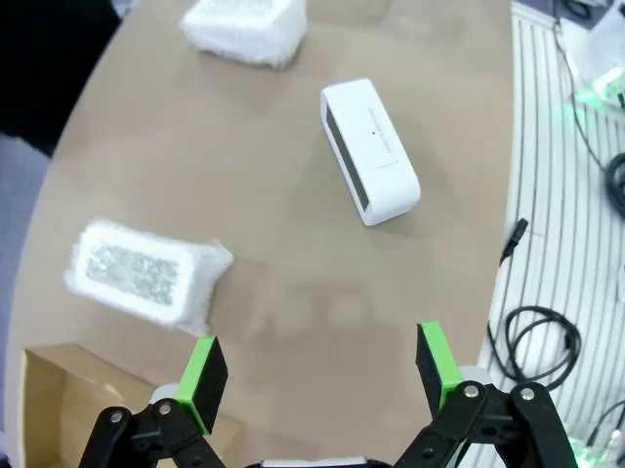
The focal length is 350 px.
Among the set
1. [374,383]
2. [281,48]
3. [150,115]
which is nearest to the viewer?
[374,383]

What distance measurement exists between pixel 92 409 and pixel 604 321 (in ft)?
2.555

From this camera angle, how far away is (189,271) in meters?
0.310

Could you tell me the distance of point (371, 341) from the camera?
1.126ft

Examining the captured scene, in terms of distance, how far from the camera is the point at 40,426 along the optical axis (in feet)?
0.938

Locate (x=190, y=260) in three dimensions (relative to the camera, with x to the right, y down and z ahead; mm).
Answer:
(-115, 19, 312)

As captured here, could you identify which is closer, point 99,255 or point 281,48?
point 99,255

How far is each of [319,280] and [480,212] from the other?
0.625 feet

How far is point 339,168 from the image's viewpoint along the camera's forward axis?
0.376 metres

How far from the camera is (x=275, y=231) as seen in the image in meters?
0.368

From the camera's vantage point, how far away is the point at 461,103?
0.383 metres

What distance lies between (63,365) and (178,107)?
0.329 m

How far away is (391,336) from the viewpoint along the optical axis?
0.343 meters

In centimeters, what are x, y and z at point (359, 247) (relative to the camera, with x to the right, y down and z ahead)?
(4.5, 0.8, 36.1)

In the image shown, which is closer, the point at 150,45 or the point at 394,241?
the point at 394,241

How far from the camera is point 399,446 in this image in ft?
1.053

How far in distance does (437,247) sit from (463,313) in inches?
2.95

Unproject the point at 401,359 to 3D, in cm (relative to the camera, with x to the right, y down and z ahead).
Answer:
(8.7, 12.1, 33.8)

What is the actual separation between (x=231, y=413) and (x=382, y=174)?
284 mm

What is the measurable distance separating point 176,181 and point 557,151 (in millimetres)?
600

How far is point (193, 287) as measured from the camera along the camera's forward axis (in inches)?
12.27

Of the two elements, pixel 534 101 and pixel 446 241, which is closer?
pixel 446 241

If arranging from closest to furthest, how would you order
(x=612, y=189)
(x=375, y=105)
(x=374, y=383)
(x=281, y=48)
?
(x=375, y=105) < (x=374, y=383) < (x=281, y=48) < (x=612, y=189)
